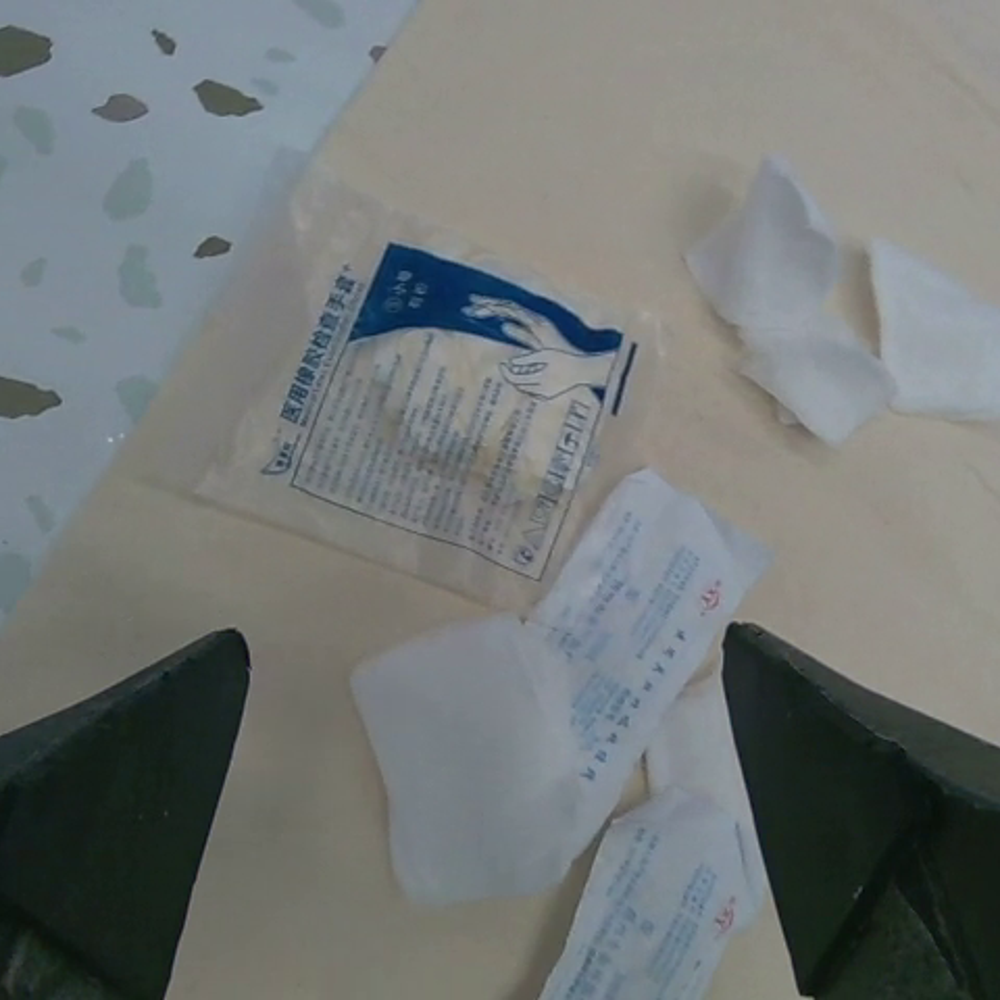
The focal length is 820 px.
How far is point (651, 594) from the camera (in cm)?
24.3
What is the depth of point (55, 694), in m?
0.21
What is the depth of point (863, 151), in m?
0.30
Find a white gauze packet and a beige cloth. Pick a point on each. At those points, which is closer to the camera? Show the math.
White gauze packet: pixel (417, 407), depth ≈ 23.3 cm
Beige cloth: pixel (986, 573), depth ≈ 28.2 cm
Depths: 23.3 < 28.2
Closer: white gauze packet
